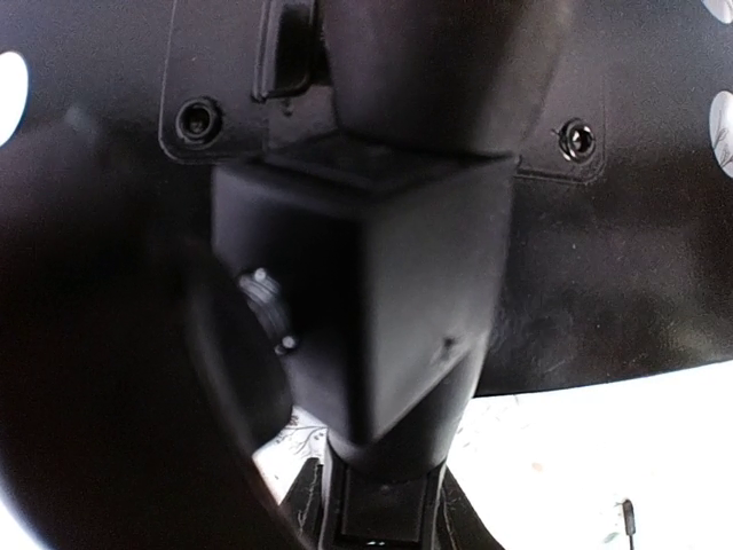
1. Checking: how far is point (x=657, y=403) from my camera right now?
6.5 in
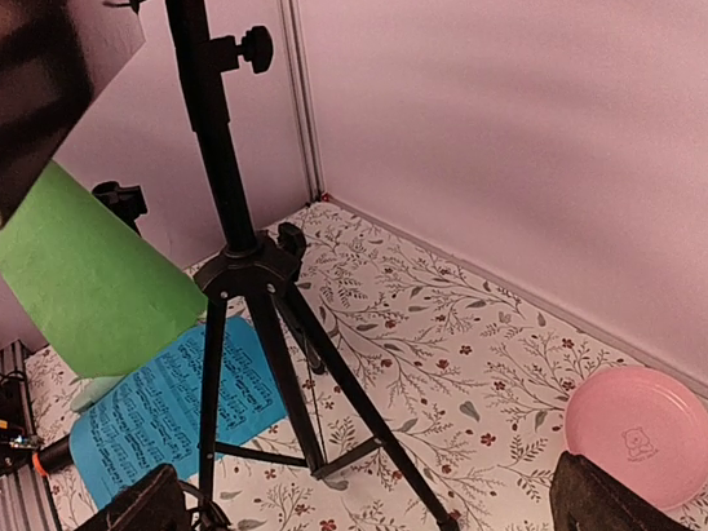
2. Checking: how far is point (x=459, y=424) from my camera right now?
18.9 in
